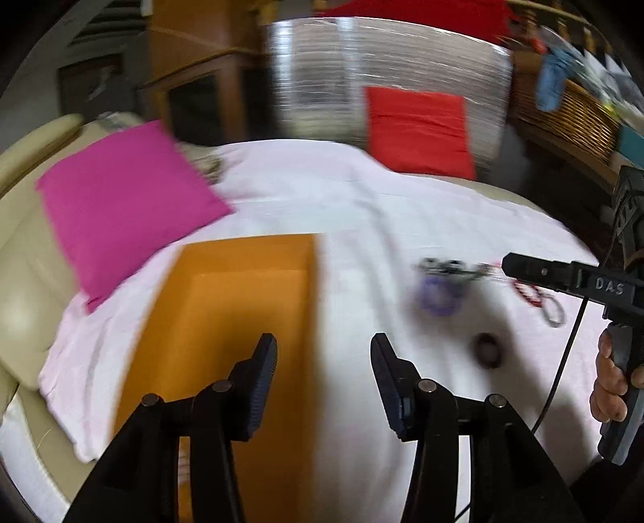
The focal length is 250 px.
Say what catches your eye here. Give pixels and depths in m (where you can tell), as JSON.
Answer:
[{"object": "red cushion", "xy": [419, 129], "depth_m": 0.716}, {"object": "beige sofa", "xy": [24, 258]}, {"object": "orange box", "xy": [226, 322], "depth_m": 0.286}, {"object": "purple bracelet", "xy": [439, 296]}, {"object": "dark ring", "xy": [488, 351]}, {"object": "pink cushion", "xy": [125, 201], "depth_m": 0.352}]

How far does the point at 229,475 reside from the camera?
4.2 centimetres

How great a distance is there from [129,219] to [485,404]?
1.748 ft

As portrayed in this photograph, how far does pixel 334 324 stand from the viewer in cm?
28.4

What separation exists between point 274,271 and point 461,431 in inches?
12.06

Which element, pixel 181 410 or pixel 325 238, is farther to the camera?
pixel 325 238

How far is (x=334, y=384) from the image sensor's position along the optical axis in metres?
0.23

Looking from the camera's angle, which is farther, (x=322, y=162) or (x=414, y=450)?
(x=322, y=162)

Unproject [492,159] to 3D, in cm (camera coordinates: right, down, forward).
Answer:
(77.6, -53.3, 82.7)

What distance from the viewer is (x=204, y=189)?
483mm

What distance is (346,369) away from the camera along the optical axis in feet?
0.79

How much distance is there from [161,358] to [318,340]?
196 millimetres

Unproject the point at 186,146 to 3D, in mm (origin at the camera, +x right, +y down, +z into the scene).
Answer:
(-488, -471, 708)

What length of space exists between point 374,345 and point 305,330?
173mm

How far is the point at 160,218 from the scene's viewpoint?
15.74 inches

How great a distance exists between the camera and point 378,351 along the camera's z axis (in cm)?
10.3

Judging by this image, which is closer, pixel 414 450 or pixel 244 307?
pixel 414 450

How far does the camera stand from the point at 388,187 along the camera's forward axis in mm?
544
